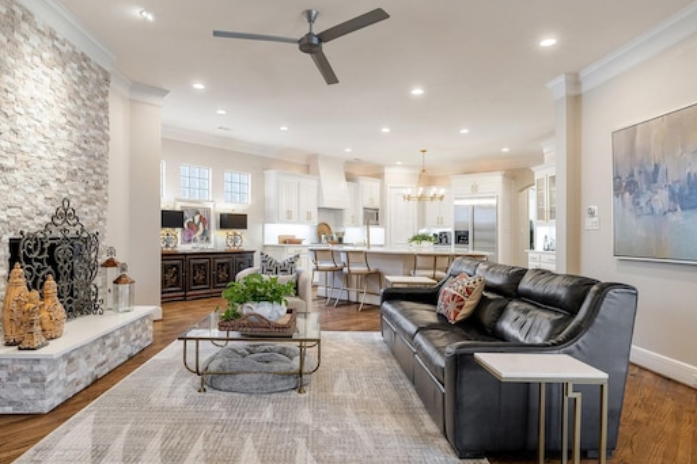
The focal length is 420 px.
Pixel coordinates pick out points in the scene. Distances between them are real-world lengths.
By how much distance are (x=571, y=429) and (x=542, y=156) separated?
27.9ft

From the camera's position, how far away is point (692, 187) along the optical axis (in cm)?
343

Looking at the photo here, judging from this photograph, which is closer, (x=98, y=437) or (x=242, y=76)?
(x=98, y=437)

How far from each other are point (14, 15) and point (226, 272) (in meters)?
5.44

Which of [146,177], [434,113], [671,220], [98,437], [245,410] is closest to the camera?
[98,437]

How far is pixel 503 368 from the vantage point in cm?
183

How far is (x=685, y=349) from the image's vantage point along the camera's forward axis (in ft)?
11.6

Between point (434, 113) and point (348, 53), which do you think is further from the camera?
point (434, 113)

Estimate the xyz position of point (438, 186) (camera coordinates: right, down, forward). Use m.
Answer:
(2.46, -1.25, 11.52)

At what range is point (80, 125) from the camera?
3.97 m

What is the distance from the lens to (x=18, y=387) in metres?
2.70

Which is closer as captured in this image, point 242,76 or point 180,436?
point 180,436

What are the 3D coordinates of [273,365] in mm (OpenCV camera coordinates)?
(-619, 1105, 3411)

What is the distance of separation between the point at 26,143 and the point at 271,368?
262cm

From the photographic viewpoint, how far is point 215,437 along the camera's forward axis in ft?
7.89

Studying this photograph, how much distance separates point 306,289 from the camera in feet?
15.7

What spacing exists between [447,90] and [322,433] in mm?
4395

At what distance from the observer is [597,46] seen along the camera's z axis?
4.10m

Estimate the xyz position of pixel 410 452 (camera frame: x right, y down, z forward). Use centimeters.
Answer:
(34, 122, 230)

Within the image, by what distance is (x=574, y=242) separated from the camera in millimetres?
4888

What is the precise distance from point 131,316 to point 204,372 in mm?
1282

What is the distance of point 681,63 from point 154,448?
4929 millimetres

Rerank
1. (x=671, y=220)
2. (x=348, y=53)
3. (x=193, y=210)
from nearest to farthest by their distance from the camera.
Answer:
(x=671, y=220), (x=348, y=53), (x=193, y=210)
